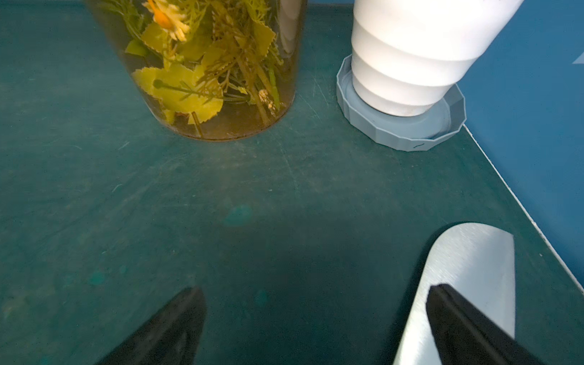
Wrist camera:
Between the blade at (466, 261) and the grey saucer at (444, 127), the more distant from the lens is the grey saucer.
